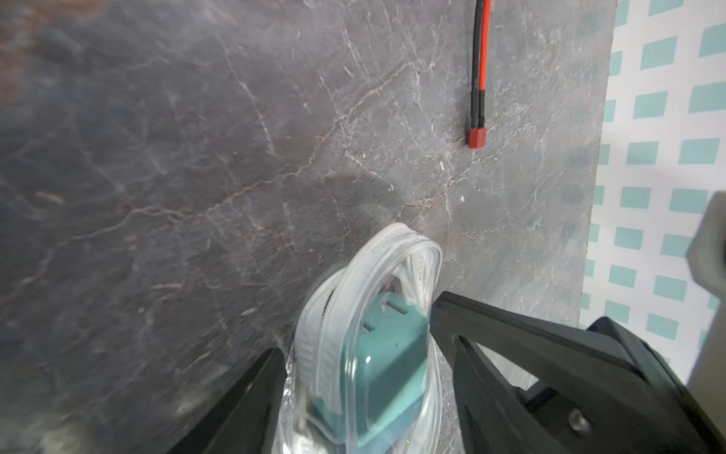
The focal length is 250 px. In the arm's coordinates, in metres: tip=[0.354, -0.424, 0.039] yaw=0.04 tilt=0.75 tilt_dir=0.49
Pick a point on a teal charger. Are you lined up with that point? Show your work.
Teal charger: pixel (383, 373)
Where the gripper would land if it went straight down: (366, 364)
Error right in the image ~ 0.006 m
Error up in the image ~ -0.004 m
Image right, in the arm's axes = (cos(yaw), sin(yaw)) = (cos(0.04), sin(0.04)) = (0.999, 0.040)
Image up, in the arm's axes = (-sin(yaw), cos(yaw)) = (-0.040, 0.999)
Move = error right * image right + error up * image up = 0.006 * (0.999, 0.040) + (-0.004) * (-0.040, 0.999) = (0.006, -0.004) m
Goal = tip + move = (0.354, -0.424) + (0.006, -0.004) = (0.360, -0.428) m
Length of the move = sqrt(0.006**2 + (-0.004)**2) = 0.007 m
Lined up (within 0.02 m)? 0.007 < 0.02, so yes
